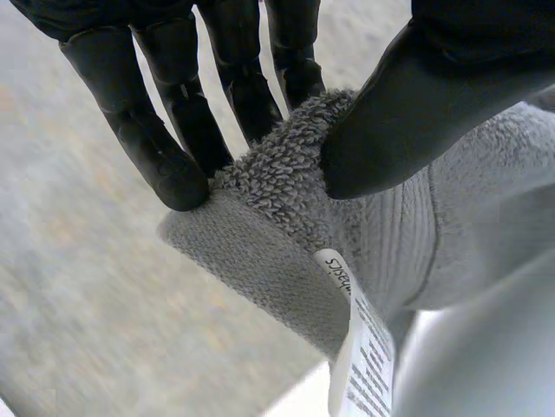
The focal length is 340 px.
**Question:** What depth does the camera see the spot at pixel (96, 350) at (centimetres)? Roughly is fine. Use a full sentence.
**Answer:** The z-distance from the camera to the spot at pixel (96, 350) is 48 cm.

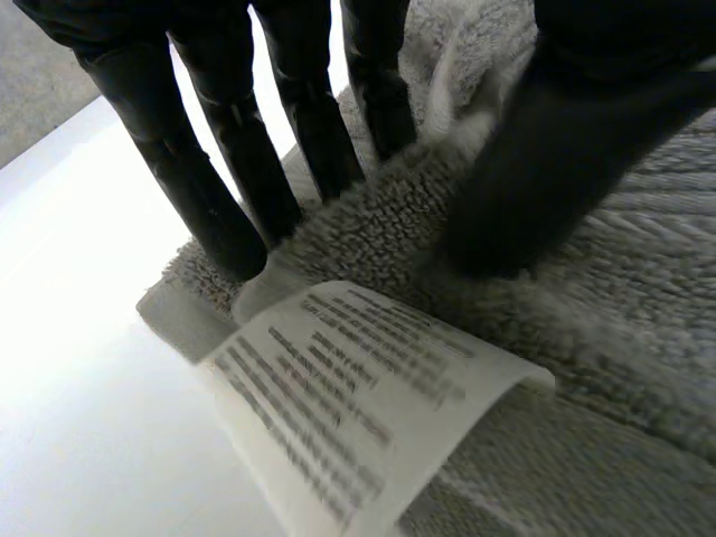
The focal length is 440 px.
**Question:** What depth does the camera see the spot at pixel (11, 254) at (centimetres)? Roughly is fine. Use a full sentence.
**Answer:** The z-distance from the camera to the spot at pixel (11, 254) is 31 cm.

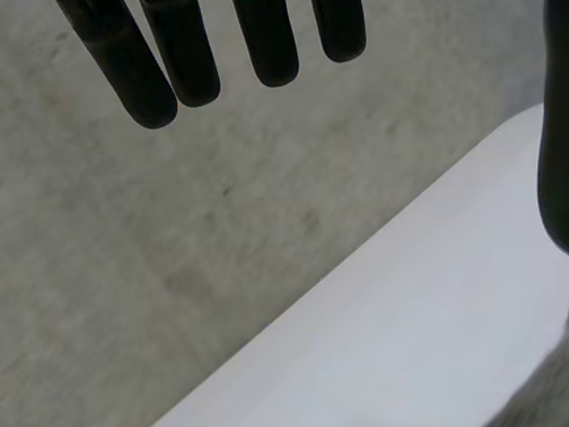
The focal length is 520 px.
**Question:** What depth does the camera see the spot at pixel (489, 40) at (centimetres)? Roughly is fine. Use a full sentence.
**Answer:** The z-distance from the camera to the spot at pixel (489, 40) is 88 cm.

